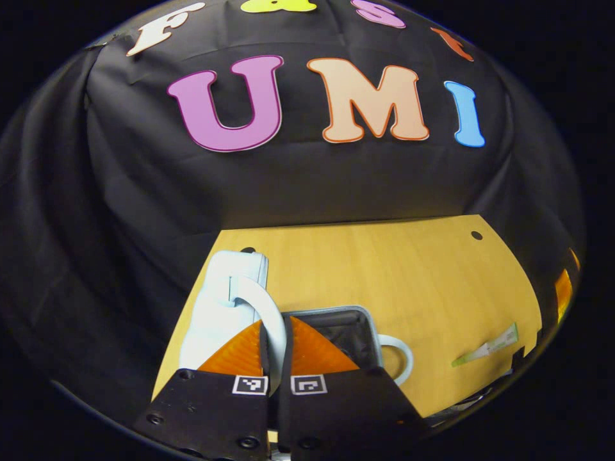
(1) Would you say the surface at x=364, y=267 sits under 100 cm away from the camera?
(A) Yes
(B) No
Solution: (A) Yes
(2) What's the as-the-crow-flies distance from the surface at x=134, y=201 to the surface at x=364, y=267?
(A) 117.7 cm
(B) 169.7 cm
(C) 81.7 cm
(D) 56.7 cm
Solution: (C) 81.7 cm
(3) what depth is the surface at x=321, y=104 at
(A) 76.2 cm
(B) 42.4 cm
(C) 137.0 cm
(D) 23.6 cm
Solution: (B) 42.4 cm
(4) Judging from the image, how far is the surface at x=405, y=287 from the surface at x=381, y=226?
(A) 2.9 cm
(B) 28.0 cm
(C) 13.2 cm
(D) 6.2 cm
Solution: (B) 28.0 cm
